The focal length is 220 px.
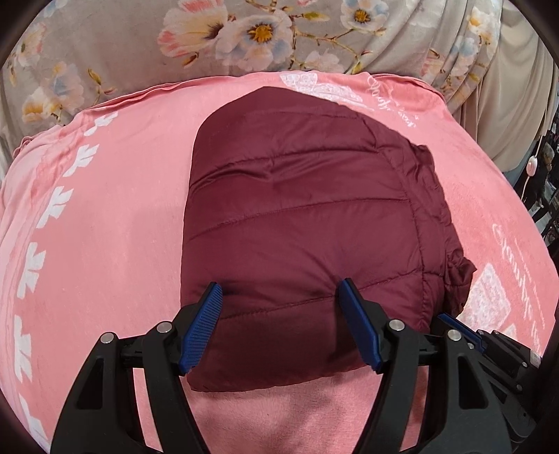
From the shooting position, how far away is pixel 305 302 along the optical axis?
0.113m

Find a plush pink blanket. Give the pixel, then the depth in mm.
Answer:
[111, 217], 239 mm

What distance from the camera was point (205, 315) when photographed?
89 millimetres

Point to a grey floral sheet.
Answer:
[244, 38]

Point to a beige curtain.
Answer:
[510, 105]

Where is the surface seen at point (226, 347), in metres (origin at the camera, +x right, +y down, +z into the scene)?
(-0.030, 0.068, 0.105)

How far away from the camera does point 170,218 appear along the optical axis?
0.239 m

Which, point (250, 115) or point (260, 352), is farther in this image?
point (250, 115)

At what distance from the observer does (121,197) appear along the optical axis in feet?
0.859

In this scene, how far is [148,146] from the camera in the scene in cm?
33.4

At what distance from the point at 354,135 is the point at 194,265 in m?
0.170

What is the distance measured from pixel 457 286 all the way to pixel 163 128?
51.6 centimetres

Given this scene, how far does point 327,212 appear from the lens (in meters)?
0.138

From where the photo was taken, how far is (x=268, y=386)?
0.355 feet

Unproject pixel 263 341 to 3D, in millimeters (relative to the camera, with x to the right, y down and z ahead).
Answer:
(-8, 63, 105)

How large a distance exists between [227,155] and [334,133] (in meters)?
0.094

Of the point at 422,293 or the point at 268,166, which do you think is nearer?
the point at 422,293

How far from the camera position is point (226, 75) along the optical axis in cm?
49.1

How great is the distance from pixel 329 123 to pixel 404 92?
0.598 metres

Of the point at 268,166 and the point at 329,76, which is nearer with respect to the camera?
the point at 268,166
